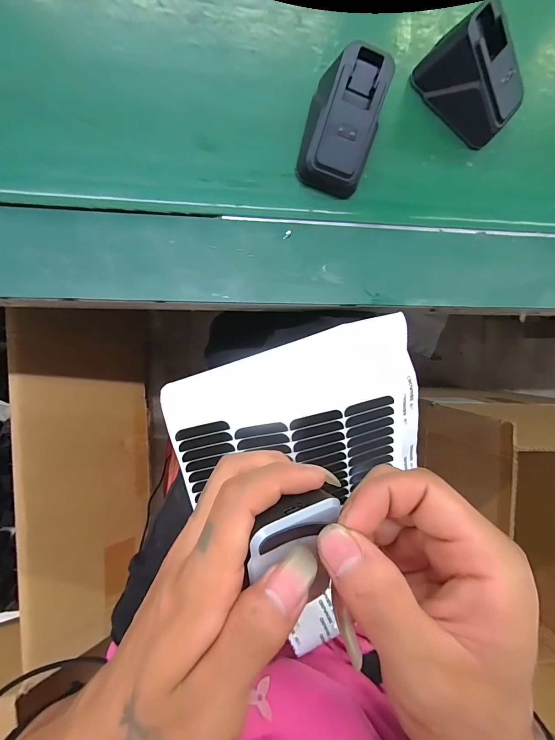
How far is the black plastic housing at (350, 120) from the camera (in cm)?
20.2
